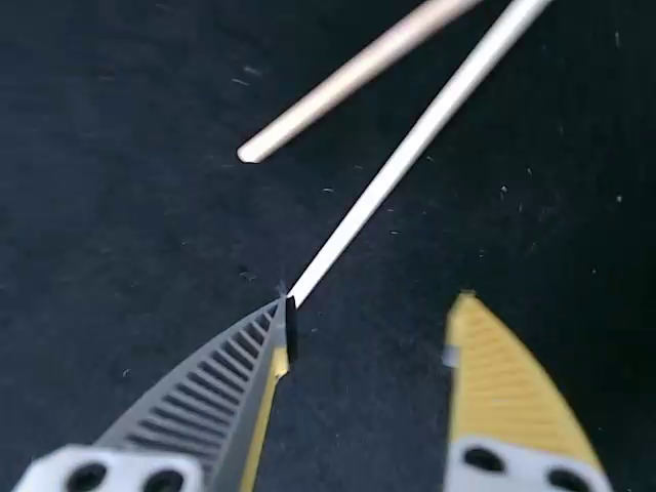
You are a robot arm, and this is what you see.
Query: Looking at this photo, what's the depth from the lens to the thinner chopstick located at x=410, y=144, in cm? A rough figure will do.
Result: 15 centimeters.
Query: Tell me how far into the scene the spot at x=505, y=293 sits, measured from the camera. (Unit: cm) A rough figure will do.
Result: 16 centimeters.
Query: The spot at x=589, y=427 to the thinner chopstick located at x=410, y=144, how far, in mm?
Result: 118 millimeters.
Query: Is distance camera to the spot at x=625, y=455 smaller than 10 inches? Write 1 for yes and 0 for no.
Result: 1
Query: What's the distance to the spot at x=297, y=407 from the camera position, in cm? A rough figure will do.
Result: 18 centimeters.
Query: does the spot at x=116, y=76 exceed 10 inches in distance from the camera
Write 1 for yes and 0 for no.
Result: 0
